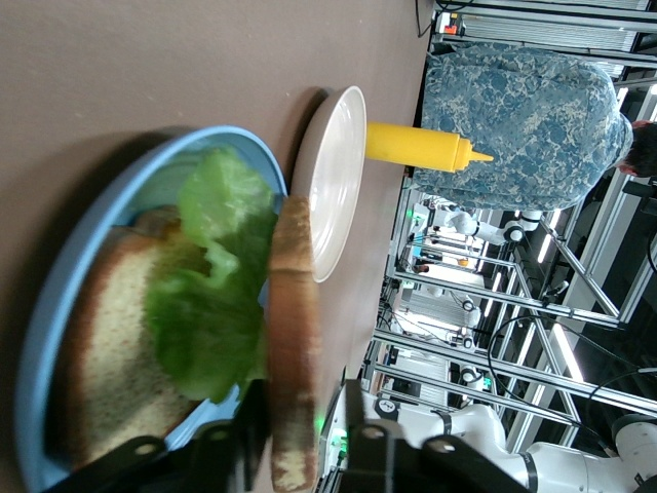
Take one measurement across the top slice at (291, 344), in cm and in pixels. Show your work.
Physical span ≈ 1.6 cm
Endpoints: (266, 344), (319, 344)
Span in the image = 319 - 266 = 53 px
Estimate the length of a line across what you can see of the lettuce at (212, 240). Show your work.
Physical span ≈ 11.9 cm
Endpoints: (199, 399), (220, 149)
Span in the image = √((220 - 199)² + (399 - 149)²) = 251 px
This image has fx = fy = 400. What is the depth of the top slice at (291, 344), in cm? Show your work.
Depth = focal length · physical span / span in the image = 400 · 1.6 / 53 = 12.1 cm
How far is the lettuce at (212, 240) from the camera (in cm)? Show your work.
Depth = focal length · physical span / span in the image = 400 · 11.9 / 251 = 19.0 cm
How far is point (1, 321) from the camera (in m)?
0.13
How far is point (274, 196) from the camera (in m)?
0.24
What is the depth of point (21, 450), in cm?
12.1
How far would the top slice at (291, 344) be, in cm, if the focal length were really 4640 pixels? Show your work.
Depth = focal length · physical span / span in the image = 4640 · 1.6 / 53 = 140.1 cm
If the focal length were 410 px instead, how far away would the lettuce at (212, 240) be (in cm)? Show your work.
Depth = focal length · physical span / span in the image = 410 · 11.9 / 251 = 19.4 cm
